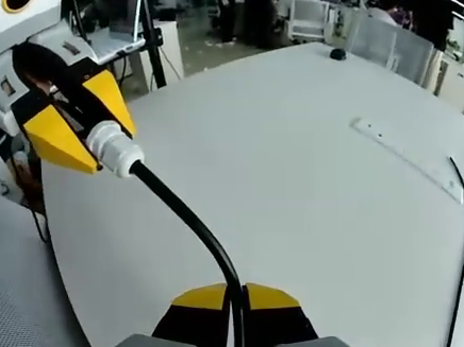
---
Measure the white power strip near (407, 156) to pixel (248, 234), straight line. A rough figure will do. 14 inches
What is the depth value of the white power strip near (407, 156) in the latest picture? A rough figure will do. 14 inches
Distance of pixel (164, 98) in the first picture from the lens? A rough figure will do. 20 inches
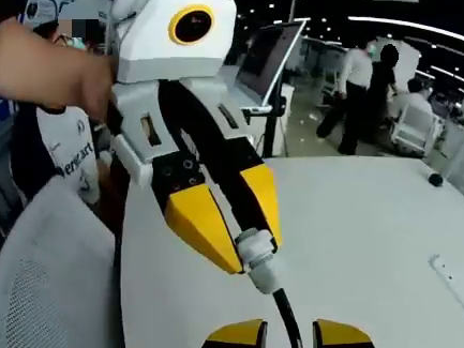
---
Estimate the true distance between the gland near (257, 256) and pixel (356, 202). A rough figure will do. 18 inches
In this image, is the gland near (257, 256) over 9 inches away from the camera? no
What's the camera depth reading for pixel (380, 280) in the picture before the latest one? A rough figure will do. 8 inches
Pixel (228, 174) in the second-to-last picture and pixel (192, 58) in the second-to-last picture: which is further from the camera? pixel (192, 58) in the second-to-last picture
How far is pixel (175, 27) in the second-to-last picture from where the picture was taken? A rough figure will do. 63 inches
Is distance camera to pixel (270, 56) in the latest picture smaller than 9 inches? no
